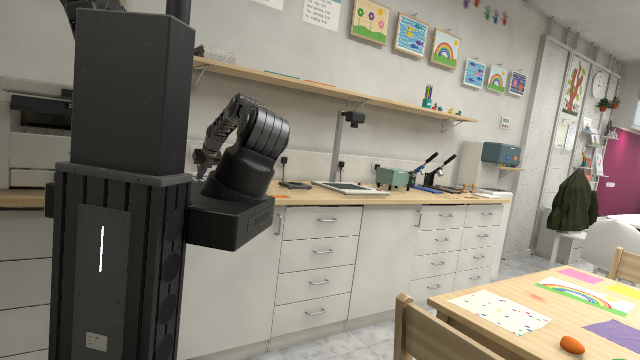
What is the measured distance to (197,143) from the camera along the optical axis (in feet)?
6.301

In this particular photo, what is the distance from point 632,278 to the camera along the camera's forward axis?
1.858 metres

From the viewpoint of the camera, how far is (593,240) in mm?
2386

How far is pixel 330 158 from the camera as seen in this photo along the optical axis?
2427mm

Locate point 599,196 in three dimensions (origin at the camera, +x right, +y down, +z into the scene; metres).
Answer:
(4.062, 0.240, 5.355)

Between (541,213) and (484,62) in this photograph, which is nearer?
(484,62)

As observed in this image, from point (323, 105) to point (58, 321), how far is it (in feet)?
6.180

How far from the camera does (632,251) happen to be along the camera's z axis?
220.8cm

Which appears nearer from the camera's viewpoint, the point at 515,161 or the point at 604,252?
the point at 604,252

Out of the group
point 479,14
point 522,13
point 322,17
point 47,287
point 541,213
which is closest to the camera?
point 47,287

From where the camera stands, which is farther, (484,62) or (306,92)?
(484,62)

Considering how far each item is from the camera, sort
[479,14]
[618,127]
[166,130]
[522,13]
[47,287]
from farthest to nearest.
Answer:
[618,127] → [522,13] → [479,14] → [47,287] → [166,130]

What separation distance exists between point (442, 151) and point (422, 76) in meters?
0.678

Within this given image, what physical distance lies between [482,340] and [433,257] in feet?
4.312

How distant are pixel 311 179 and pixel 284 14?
3.253 feet

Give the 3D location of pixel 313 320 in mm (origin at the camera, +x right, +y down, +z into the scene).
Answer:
(-34, 730, 1915)

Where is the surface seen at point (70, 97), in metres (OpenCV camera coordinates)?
(-0.825, -0.273, 1.218)

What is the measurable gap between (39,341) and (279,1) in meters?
1.904

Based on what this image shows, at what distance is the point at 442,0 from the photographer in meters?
2.827

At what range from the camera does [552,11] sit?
3594 millimetres

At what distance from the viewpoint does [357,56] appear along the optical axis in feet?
8.070

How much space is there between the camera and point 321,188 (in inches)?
82.98

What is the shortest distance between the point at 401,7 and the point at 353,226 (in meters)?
1.650
